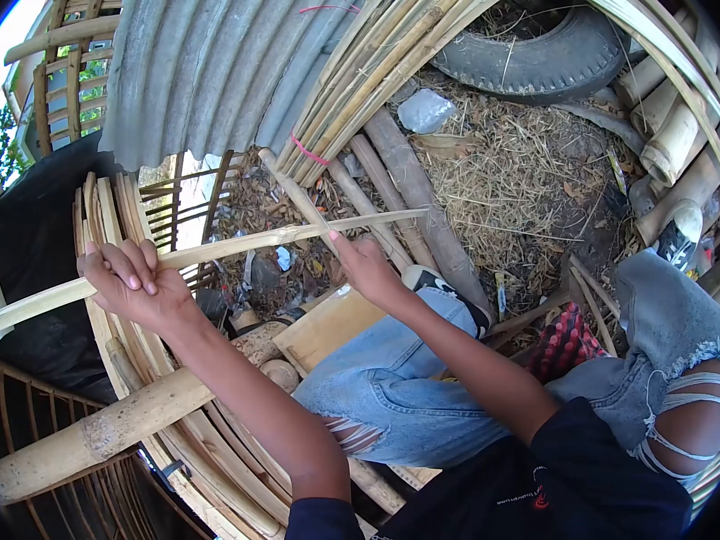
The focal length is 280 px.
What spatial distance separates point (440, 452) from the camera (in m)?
0.35

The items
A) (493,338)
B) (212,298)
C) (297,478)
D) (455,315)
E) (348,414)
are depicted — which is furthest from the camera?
(212,298)

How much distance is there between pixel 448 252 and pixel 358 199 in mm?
315

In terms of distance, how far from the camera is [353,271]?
0.36 meters

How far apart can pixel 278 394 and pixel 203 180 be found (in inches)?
156.90

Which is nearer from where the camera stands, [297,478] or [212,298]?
[297,478]

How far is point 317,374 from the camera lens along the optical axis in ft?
1.26

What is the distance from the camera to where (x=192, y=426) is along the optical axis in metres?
0.47

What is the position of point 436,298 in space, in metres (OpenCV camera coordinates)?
(0.174, 0.064, 0.611)

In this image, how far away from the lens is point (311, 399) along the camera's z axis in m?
0.34

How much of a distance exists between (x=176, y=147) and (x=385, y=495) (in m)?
1.17

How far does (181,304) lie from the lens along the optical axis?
8.37 inches

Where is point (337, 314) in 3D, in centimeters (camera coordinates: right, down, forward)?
(-5.6, 11.4, 70.2)

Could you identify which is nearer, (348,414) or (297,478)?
(297,478)

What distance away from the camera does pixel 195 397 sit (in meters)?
0.41

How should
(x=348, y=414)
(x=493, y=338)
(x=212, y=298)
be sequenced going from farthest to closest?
(x=212, y=298) > (x=493, y=338) > (x=348, y=414)

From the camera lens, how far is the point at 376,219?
48.8 centimetres

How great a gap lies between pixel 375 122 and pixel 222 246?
553 millimetres

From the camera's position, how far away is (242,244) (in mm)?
288

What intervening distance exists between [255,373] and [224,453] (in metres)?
0.43

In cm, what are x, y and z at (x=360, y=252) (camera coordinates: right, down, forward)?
(0.0, -2.3, 36.5)

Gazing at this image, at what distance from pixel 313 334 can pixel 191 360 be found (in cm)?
42.6
